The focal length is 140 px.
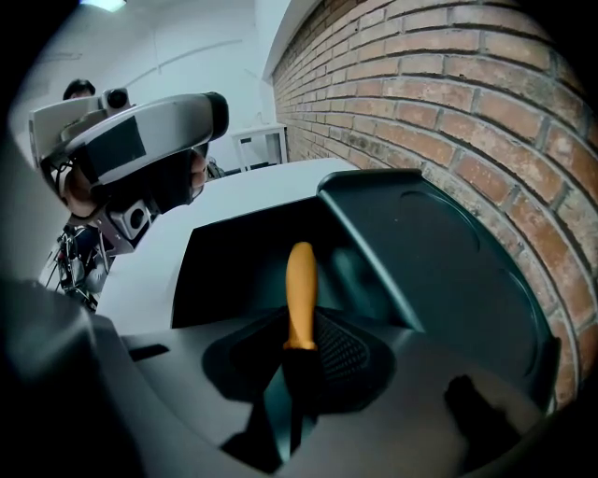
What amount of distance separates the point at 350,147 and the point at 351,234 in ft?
1.764

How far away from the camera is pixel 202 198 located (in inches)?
11.34

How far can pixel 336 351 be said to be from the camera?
2.73 inches

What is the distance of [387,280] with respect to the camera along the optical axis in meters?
0.068

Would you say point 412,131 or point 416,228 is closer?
point 416,228

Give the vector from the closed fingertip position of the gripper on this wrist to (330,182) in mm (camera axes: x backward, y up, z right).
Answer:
(-9, 103, 32)

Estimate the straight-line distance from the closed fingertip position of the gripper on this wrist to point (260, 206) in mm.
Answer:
189

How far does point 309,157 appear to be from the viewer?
0.911m

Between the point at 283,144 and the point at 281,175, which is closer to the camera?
the point at 281,175

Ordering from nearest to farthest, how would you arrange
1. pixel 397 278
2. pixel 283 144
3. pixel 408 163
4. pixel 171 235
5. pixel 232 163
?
pixel 397 278, pixel 171 235, pixel 408 163, pixel 283 144, pixel 232 163

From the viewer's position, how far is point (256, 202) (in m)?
0.255

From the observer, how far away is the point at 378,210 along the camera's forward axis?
102 millimetres

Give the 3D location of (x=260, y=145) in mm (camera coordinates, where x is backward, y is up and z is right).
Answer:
(-1899, 1468, -632)

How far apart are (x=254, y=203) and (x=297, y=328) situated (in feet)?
0.728

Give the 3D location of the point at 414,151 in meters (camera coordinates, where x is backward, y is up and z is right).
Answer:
(-0.242, 0.204, 0.262)

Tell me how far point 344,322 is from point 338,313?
0.017 m

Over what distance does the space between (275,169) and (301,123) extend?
2.768ft

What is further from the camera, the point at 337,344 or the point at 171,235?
the point at 171,235

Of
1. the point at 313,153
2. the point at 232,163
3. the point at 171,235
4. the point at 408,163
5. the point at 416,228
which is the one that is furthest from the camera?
the point at 232,163

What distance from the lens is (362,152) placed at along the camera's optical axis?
41.7 centimetres

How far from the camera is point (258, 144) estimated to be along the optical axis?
187.9 cm

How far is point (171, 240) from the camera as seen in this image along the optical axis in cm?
20.1

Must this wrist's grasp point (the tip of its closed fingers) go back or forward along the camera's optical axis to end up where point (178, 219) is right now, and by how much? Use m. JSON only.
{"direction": "forward", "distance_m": 0.133}

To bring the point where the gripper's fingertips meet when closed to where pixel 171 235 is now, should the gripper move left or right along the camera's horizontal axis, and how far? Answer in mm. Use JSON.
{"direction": "left", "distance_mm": 236}

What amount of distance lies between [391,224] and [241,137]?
171.2cm

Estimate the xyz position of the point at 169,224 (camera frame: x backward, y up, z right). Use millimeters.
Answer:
(-232, 32, -277)

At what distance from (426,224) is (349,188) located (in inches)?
2.86
